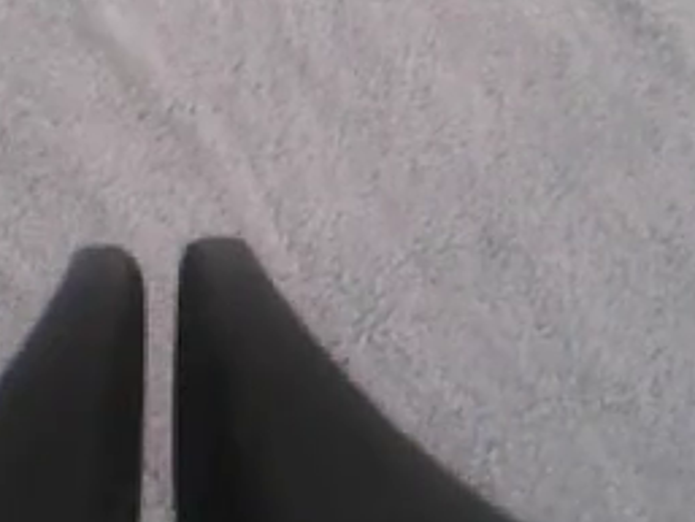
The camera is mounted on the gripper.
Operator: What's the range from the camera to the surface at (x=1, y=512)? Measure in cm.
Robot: 7
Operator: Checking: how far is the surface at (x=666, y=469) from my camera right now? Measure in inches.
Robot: 10
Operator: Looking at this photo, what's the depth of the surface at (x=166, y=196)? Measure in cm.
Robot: 21
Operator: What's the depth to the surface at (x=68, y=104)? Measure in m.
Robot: 0.21
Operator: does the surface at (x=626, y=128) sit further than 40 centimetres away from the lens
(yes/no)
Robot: no
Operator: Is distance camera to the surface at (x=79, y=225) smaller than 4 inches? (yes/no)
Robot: no
